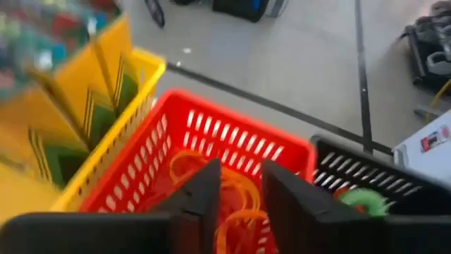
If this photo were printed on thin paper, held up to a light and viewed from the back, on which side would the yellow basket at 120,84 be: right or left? right
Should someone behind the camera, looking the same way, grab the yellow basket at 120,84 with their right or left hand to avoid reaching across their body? left
